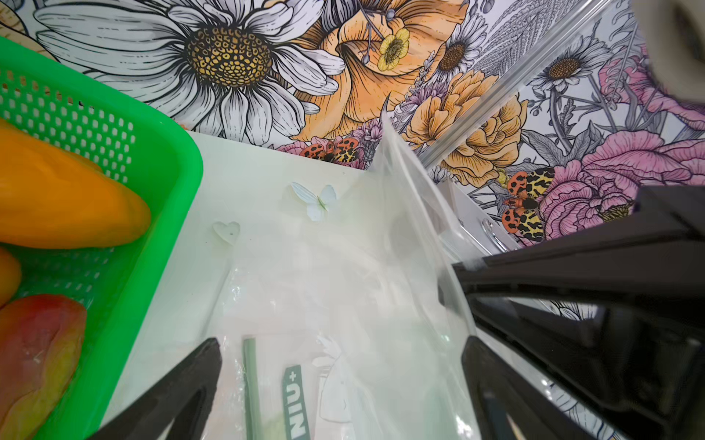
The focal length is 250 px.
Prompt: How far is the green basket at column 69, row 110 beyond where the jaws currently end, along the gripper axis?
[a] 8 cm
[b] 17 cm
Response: [b]

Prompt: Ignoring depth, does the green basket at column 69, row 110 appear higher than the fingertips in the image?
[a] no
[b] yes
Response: [b]

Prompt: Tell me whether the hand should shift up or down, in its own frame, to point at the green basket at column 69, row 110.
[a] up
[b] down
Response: [a]

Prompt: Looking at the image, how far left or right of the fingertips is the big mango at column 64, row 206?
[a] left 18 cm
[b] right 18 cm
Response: [a]

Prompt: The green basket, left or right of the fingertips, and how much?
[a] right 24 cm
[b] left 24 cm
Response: [b]

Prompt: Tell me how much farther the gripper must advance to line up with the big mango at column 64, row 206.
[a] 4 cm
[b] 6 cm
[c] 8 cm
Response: [c]

